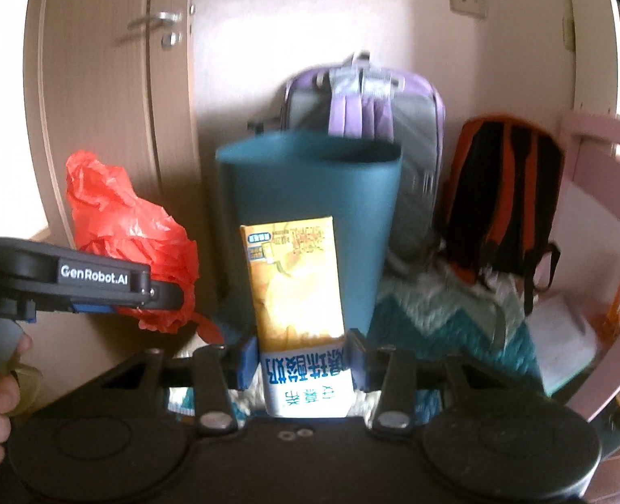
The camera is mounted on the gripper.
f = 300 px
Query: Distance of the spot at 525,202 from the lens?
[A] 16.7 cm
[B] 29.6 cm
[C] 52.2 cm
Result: [C]
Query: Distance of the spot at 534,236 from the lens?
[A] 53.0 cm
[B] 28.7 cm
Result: [A]
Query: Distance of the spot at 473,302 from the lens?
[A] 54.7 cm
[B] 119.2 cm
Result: [A]
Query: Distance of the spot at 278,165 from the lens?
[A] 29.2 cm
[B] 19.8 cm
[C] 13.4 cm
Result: [A]
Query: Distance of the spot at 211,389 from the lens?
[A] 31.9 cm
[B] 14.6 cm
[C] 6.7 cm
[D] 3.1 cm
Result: [C]
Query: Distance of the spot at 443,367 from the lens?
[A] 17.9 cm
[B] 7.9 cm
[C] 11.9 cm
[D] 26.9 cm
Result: [B]
